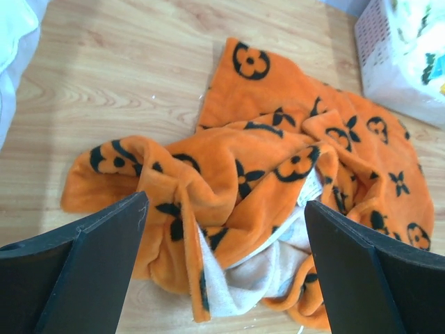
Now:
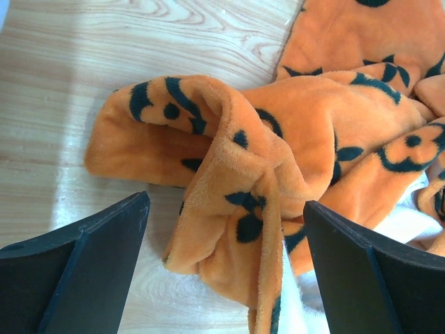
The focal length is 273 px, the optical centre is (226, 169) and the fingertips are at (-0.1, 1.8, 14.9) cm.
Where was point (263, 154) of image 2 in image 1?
[175, 175]
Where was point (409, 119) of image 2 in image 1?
[294, 146]
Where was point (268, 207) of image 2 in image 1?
[182, 207]
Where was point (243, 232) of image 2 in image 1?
[174, 232]
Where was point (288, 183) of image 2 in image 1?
[201, 195]
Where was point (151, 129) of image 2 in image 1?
[107, 177]
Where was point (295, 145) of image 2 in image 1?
[209, 174]
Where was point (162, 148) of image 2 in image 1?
[116, 189]
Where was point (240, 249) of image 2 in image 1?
[175, 246]
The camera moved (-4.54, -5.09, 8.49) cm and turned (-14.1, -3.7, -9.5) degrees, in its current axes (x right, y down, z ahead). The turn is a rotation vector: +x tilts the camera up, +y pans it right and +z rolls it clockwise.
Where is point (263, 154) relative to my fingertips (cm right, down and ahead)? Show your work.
Same point in image 1: (175, 175)
Lens distortion: small
With the camera's turn undone = (175, 175) rotated by (14.1, 3.7, 9.5) degrees = (197, 100)
Shift in x = 197 - 263 = -66 px
Pixels from centre = 197 - 226 = -29 px
Depth = (focal length · move right - pixels from centre · move ahead) / shift = (273 · (-4.54) - (-29) · 8.49) / (-66) = (-1239.42 - (-246.21)) / (-66) = -993.21 / (-66) = 15.0 cm
Right of the camera = (x - centre x) · depth / focal length = (263 - 226) · 15.0 / 273 = 2.0 cm
Down from the camera = (y - centre y) · depth / focal length = (154 - 169) · 15.0 / 273 = -0.8 cm
Offset = (right, down, depth) - fingertips = (2.0, -0.8, 15.0) - (-0.1, 1.8, 14.9) = (2.1, -2.6, 0.1) cm
Between the fingers? no
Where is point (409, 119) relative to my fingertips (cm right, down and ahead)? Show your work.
Same point in image 1: (294, 146)
Lens distortion: small
With the camera's turn undone = (294, 146) rotated by (14.1, 3.7, 9.5) degrees = (326, 89)
Shift in x = 326 - 409 = -83 px
Pixels from centre = 326 - 226 = 100 px
Depth = (focal length · move right - pixels from centre · move ahead) / shift = (273 · (-4.54) - 100 · 8.49) / (-83) = (-1239.42 - 849) / (-83) = -2088.42 / (-83) = 25.2 cm
Right of the camera ≈ 17.2 cm
Down from the camera ≈ -4.7 cm
Offset = (right, down, depth) - fingertips = (17.2, -4.7, 25.2) - (-0.1, 1.8, 14.9) = (17.3, -6.5, 10.3) cm
Between the fingers? no
